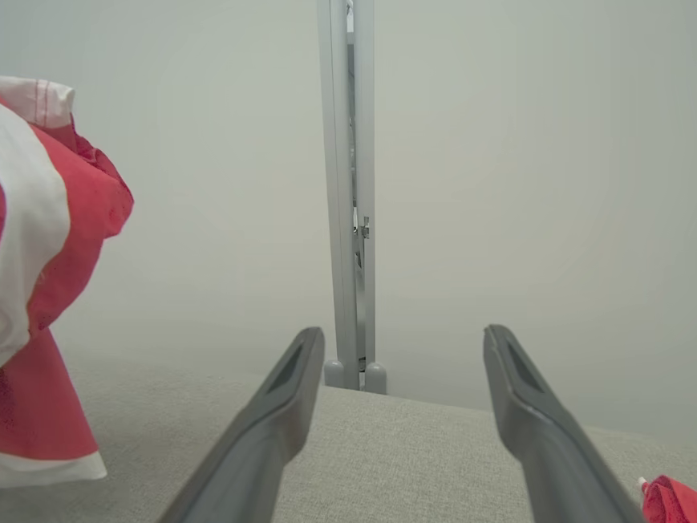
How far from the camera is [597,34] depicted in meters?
0.46

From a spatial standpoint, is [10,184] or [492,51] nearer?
[10,184]

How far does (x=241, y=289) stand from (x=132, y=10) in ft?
1.61

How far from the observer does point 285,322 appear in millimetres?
751

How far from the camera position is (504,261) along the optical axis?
578 millimetres

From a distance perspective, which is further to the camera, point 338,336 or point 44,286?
point 338,336

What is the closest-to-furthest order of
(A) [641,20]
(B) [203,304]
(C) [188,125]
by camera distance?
(A) [641,20], (C) [188,125], (B) [203,304]

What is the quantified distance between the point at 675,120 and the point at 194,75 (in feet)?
2.30

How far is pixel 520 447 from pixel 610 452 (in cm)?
33.5

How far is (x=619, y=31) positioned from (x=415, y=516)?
0.57 m

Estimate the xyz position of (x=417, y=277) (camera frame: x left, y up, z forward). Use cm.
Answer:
(-11.2, -2.6, 64.2)

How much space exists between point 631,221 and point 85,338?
1108 millimetres

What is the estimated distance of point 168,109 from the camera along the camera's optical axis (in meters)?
0.71

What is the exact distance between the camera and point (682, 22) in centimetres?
41.8

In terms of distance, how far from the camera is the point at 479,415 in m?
0.39

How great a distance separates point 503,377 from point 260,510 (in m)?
0.05

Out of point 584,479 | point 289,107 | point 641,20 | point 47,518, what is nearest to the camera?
point 584,479

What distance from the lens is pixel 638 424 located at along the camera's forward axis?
559 millimetres

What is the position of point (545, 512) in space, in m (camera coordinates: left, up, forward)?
(-0.033, -0.043, 0.062)

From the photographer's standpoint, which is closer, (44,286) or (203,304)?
(44,286)

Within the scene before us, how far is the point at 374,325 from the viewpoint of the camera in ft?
2.30

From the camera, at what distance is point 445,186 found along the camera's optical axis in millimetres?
584

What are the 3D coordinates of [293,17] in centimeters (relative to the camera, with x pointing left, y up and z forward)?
(8.0, 35.4, 59.0)
